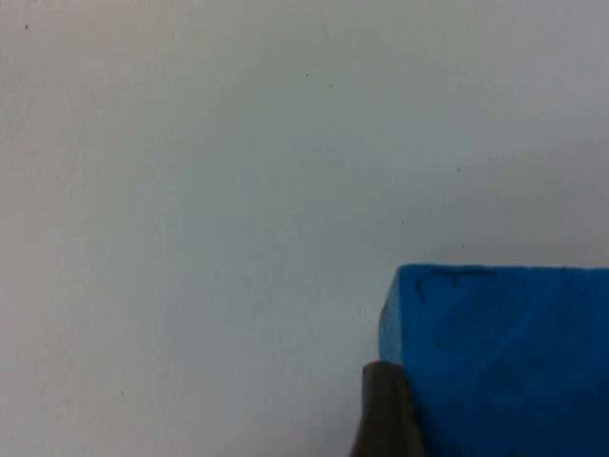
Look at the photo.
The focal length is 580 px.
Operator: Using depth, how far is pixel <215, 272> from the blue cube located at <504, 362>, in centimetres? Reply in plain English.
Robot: As the crow flies, pixel <215, 272> to the blue cube located at <504, 362> is 8.9cm.
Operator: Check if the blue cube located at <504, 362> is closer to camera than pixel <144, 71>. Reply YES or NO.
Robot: YES
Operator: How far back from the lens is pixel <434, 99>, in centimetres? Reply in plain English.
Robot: Pixel <434, 99> lies at roughly 19.2cm from the camera.
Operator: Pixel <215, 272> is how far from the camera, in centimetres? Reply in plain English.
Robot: The camera is separated from pixel <215, 272> by 17.1cm.
